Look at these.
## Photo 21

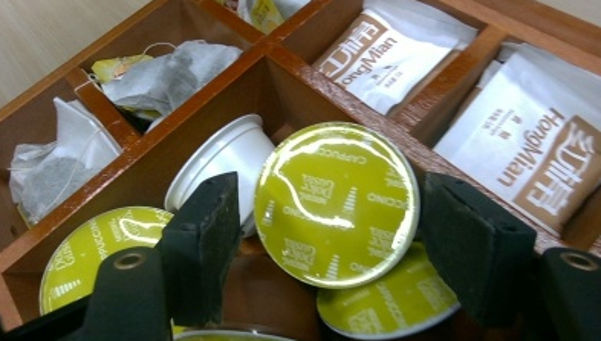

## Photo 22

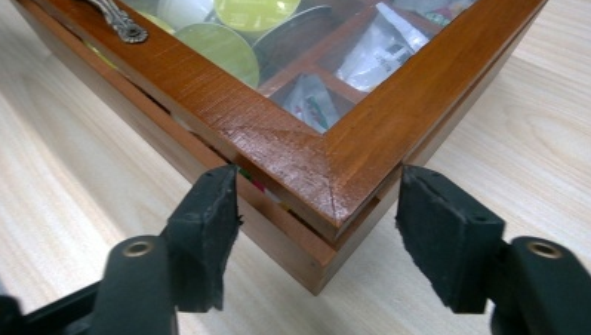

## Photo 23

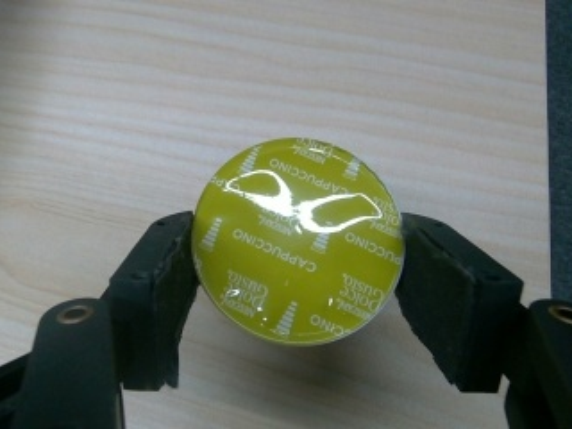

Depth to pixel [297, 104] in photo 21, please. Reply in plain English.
Looking through the camera, pixel [297, 104] in photo 21 is about 0.138 m away.
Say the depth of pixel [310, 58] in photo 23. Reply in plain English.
The range from the camera to pixel [310, 58] in photo 23 is 0.174 m.
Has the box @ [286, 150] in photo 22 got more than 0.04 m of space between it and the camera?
Yep.
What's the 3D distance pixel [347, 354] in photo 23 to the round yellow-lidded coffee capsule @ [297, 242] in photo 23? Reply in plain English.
The straight-line distance between pixel [347, 354] in photo 23 and the round yellow-lidded coffee capsule @ [297, 242] in photo 23 is 0.063 m.
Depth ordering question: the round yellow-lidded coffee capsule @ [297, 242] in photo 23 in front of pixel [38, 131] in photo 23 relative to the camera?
Yep.
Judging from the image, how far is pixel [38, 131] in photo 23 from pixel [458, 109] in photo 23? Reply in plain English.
The vector from pixel [38, 131] in photo 23 to pixel [458, 109] in photo 23 has a length of 0.178 m.
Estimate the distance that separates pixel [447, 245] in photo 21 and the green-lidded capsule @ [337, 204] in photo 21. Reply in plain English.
Measured point to point, pixel [447, 245] in photo 21 and the green-lidded capsule @ [337, 204] in photo 21 are 0.037 m apart.
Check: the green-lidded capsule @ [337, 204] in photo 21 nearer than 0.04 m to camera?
Nope.
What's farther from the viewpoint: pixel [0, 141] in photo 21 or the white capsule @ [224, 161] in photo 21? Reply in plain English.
Looking at pixel [0, 141] in photo 21 and the white capsule @ [224, 161] in photo 21, the one further back is pixel [0, 141] in photo 21.
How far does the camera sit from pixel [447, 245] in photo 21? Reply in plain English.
Along the camera's viewing axis, pixel [447, 245] in photo 21 is 0.078 m out.
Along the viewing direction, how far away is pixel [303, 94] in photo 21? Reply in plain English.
Measured from the camera, pixel [303, 94] in photo 21 is 0.128 m away.
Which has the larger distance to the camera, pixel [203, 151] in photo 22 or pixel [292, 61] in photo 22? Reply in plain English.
Out of pixel [203, 151] in photo 22 and pixel [292, 61] in photo 22, the one further from the camera is pixel [292, 61] in photo 22.
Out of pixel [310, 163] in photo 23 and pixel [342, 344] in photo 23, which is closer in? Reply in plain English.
Between pixel [310, 163] in photo 23 and pixel [342, 344] in photo 23, the lens is nearest to pixel [310, 163] in photo 23.
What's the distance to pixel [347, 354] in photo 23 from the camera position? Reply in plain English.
Seen from the camera, pixel [347, 354] in photo 23 lies at a depth of 0.133 m.
